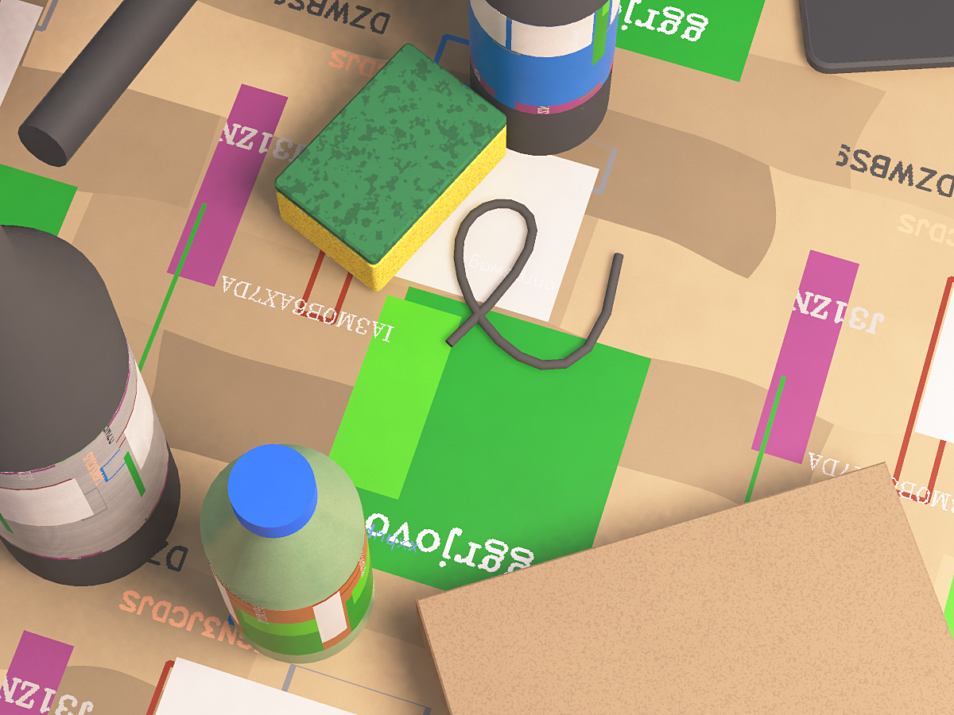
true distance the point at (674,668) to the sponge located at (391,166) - 23.6 centimetres
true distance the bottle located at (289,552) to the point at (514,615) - 11.5 centimetres
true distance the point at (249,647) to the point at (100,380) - 19.2 centimetres
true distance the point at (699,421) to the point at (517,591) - 11.6 centimetres
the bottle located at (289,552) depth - 83.1 centimetres
